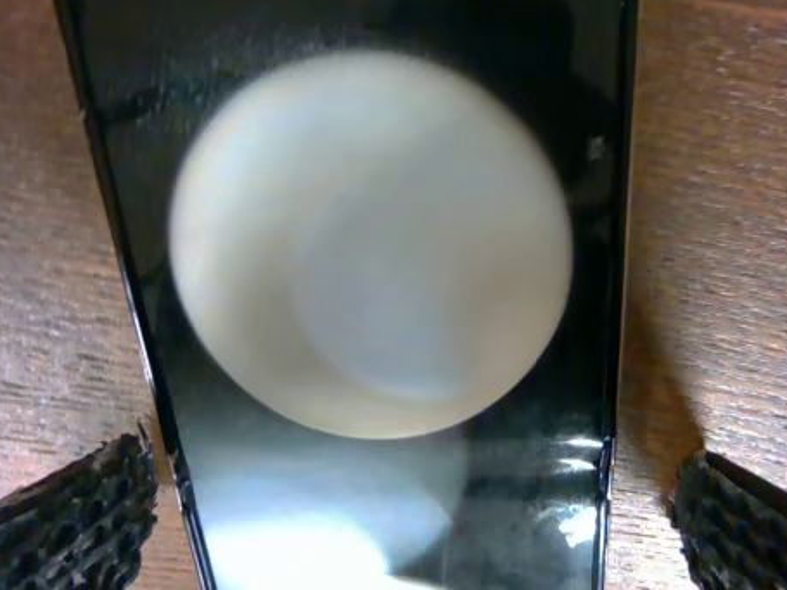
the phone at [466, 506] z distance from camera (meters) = 0.098
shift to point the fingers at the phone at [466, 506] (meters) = right 0.008; down 0.006
